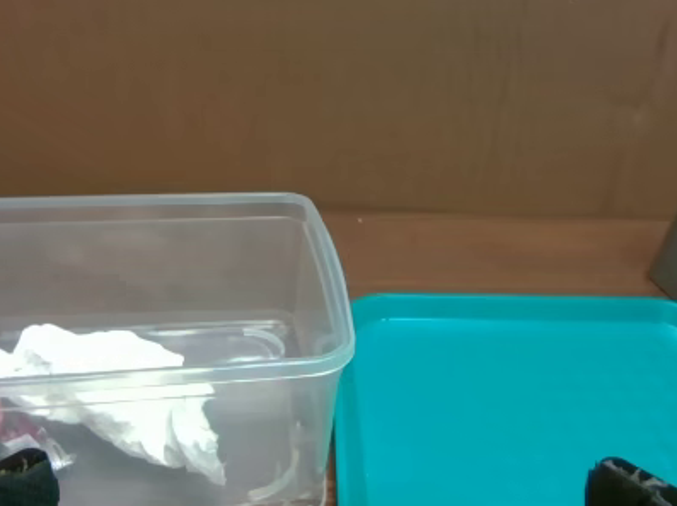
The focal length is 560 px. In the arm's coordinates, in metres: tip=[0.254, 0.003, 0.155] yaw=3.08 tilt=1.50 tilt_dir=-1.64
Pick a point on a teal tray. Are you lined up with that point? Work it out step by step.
Teal tray: pixel (505, 387)
Going straight down, the gripper lands: below the image
Offset right in the image ≈ 0.130 m
Offset up in the image ≈ 0.218 m
Image right, in the arm's axes = (cos(yaw), sin(yaw)) = (cos(3.08), sin(3.08)) = (-0.998, 0.062)
Image up, in the arm's axes = (-sin(yaw), cos(yaw)) = (-0.062, -0.998)
Move = offset right × image right + offset up × image up = 0.130 × (-0.998, 0.062) + 0.218 × (-0.062, -0.998) = (-0.143, -0.210) m
New position = tip + move = (0.254, 0.003) + (-0.143, -0.210) = (0.111, -0.207) m
Distance to move = √((-0.143)² + (-0.210)²) = 0.254 m
Lined up (within 0.02 m)? 0.254 ≥ 0.02, so no
